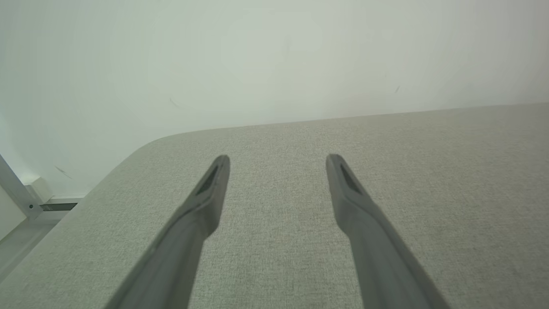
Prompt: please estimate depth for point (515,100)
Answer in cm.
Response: Approximately 61.3 cm.

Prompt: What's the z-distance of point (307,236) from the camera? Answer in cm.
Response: The camera is 24.0 cm from point (307,236).

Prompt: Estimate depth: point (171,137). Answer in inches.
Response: The camera is 20.2 in from point (171,137).

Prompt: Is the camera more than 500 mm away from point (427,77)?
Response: yes

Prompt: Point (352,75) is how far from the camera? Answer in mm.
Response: The camera is 607 mm from point (352,75).

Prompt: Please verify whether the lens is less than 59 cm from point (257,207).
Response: yes

